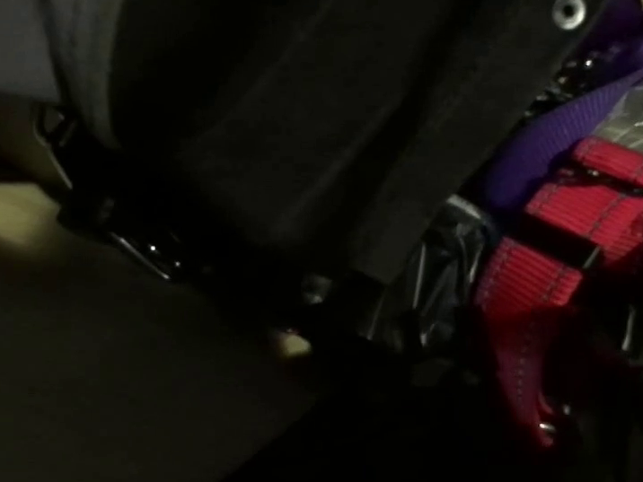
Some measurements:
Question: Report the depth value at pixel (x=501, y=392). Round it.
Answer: 13 centimetres

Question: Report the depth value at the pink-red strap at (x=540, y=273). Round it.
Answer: 13 centimetres

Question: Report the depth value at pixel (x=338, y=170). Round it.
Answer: 14 centimetres

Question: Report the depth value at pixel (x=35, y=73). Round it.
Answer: 12 centimetres

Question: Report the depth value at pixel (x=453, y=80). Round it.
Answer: 13 centimetres

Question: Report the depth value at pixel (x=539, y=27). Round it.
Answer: 12 centimetres

